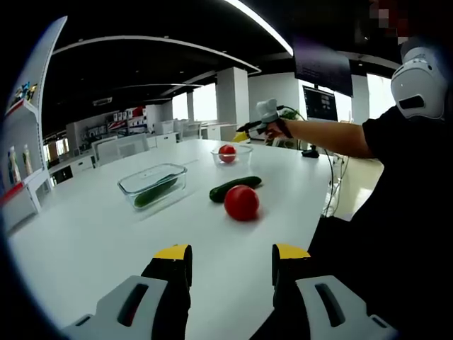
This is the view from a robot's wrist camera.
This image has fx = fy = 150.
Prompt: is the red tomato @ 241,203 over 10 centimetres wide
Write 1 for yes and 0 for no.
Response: 0

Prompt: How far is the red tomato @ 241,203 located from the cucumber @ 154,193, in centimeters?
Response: 21.2 centimetres.

